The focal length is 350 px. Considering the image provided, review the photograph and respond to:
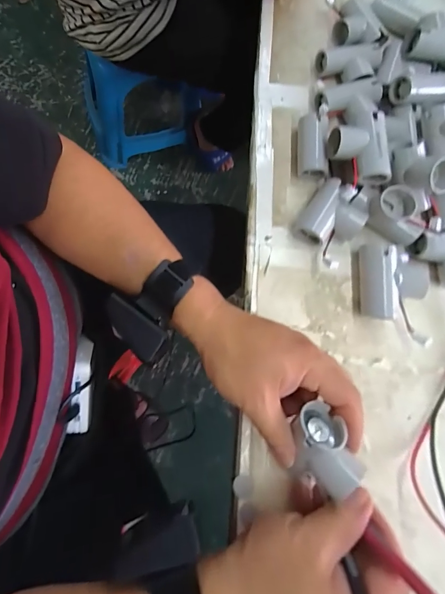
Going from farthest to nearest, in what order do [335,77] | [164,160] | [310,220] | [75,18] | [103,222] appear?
[164,160]
[75,18]
[335,77]
[310,220]
[103,222]

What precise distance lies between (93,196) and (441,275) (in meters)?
0.36

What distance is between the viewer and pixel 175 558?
1.008 ft

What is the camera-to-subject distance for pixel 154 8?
51.6 centimetres

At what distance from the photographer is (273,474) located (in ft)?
1.25

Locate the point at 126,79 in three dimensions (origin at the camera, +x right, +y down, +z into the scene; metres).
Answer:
(-0.246, -0.557, 0.749)

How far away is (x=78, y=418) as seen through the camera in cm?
36.1

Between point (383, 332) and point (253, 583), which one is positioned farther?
point (383, 332)

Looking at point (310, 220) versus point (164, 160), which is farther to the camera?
point (164, 160)

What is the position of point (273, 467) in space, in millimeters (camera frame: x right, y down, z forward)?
(38, 145, 383)

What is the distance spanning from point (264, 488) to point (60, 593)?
0.18 m

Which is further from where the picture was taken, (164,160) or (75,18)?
(164,160)

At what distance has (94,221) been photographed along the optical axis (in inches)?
11.79

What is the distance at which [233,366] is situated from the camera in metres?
0.30

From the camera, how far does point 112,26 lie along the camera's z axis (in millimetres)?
541

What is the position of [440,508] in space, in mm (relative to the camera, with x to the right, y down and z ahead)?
(175, 165, 387)

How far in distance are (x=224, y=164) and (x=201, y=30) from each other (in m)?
0.51

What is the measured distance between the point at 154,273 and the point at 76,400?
15.1 cm

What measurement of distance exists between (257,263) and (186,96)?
1013 millimetres

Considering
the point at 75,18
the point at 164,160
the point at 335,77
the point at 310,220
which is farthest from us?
the point at 164,160

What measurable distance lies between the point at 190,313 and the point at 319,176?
23.5 cm

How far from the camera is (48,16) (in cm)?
111.5

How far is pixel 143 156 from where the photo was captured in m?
1.12
